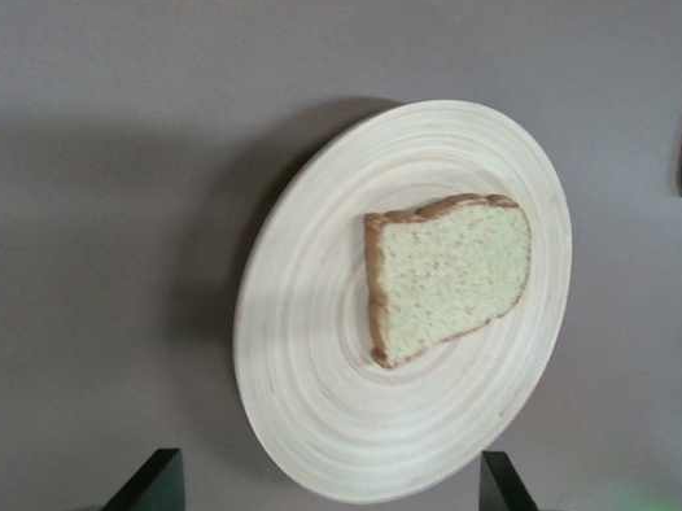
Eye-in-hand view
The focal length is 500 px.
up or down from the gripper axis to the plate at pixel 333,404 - Down.
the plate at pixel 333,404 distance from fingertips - 21 centimeters.
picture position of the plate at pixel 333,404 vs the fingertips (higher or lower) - Higher.
